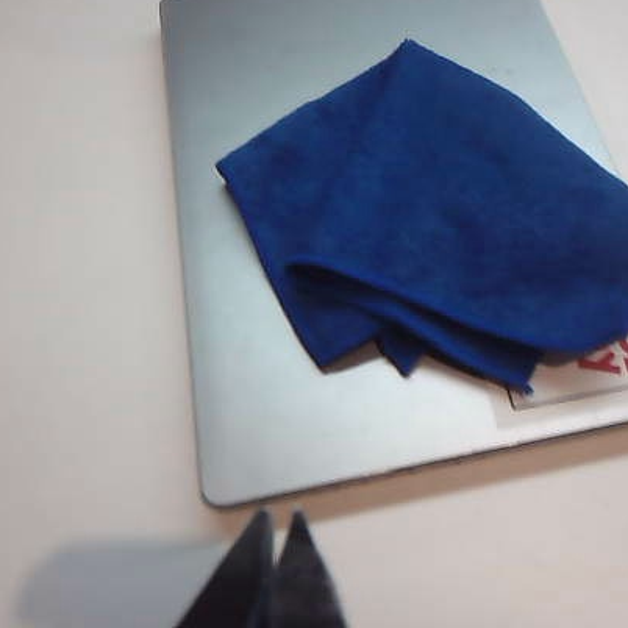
If the camera pans left, does the blue rag leave the frame earlier or later than whatever is at the centre right now? Earlier.
For a loop over y counting up from 0 in top-left-origin pixel coordinates, which is reached first, the laptop or the blue rag? The laptop.
Which direction should the blue rag be nudged, left or right, to bring it sideways toward the laptop in the picture? Left.
